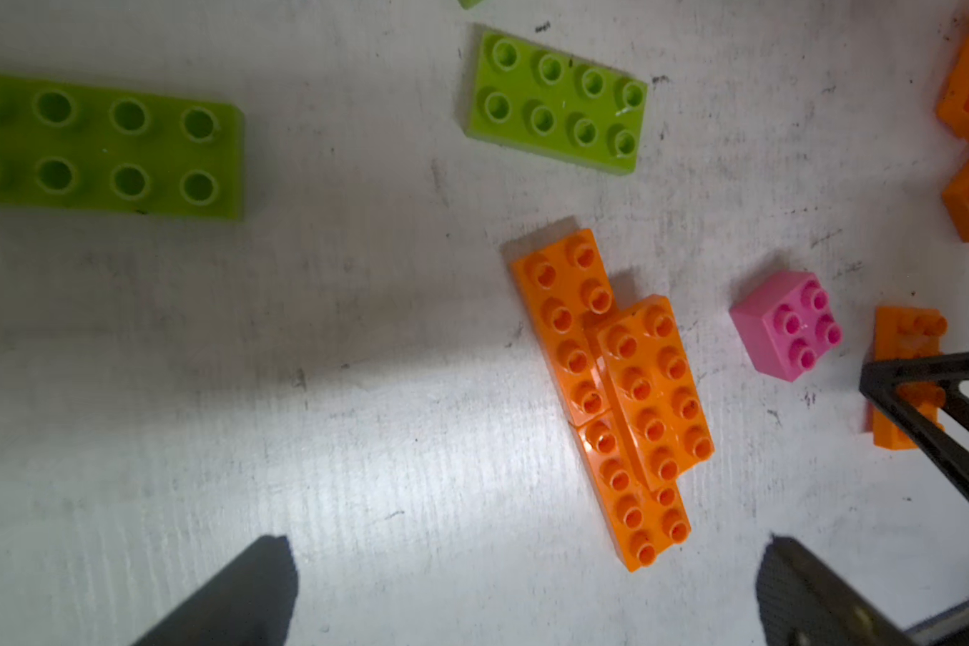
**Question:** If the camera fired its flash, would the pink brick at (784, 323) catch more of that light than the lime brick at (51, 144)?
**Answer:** No.

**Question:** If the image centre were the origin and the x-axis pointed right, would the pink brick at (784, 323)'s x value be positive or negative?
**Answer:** Positive.

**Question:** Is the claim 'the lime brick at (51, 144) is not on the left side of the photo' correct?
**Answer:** No.

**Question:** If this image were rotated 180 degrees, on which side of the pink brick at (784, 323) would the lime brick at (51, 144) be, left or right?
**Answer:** Right.

